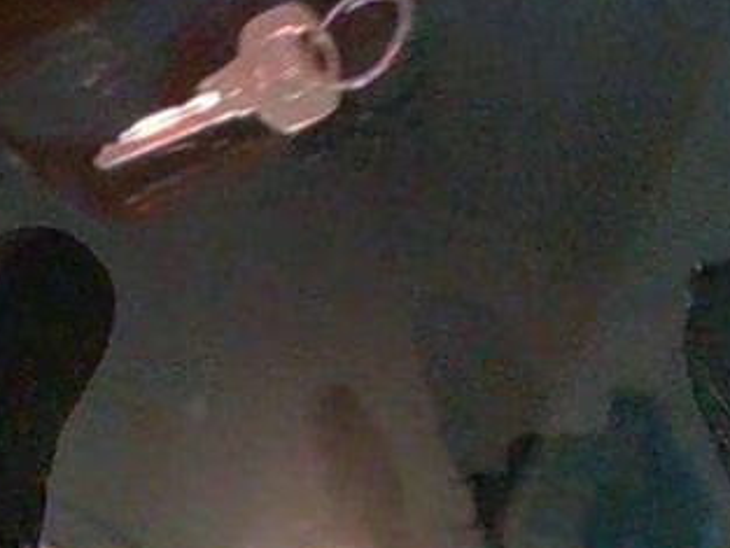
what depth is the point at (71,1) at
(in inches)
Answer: ~8 inches
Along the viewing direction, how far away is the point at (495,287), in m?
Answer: ~0.18 metres
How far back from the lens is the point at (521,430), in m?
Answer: ~0.18 metres
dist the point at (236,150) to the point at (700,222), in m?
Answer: ~0.09 metres
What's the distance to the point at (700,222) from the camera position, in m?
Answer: ~0.17 metres
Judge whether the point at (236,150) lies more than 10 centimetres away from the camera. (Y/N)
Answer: Y
